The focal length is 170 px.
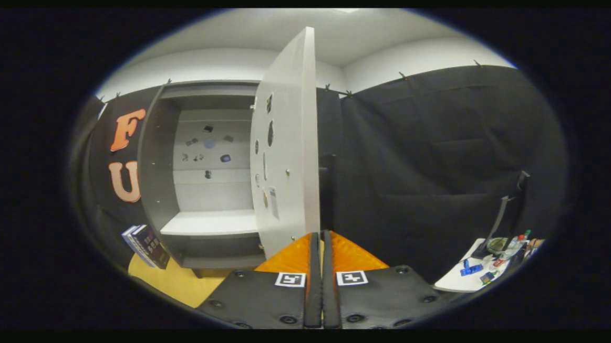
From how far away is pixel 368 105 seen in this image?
1.211 meters

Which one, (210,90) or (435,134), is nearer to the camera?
(210,90)

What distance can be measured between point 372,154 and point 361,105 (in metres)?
0.507

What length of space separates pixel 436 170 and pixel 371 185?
48.3 centimetres

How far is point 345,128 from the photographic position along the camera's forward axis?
1.334 meters

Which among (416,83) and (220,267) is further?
(416,83)

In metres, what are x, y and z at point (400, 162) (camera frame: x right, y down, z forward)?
(0.608, -0.072, 0.991)

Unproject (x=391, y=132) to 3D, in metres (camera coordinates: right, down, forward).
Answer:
(0.580, -0.311, 1.039)

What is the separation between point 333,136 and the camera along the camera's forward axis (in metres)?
1.281

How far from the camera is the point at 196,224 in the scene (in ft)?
1.736

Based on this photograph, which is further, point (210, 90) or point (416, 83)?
point (416, 83)

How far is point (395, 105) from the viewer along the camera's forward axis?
3.279ft

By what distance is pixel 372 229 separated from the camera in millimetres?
1101

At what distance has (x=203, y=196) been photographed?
2.239 feet

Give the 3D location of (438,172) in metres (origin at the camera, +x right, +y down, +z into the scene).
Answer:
(0.769, 0.003, 0.783)

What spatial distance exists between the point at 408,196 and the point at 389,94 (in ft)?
2.785

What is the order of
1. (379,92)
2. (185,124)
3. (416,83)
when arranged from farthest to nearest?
1. (379,92)
2. (416,83)
3. (185,124)

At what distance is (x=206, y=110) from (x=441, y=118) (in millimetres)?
1283

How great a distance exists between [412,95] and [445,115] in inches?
11.50

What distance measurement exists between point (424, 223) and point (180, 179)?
4.429ft

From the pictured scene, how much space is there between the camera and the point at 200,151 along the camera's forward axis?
0.681m

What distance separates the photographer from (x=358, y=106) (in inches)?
50.48

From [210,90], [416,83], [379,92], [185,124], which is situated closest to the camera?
[210,90]
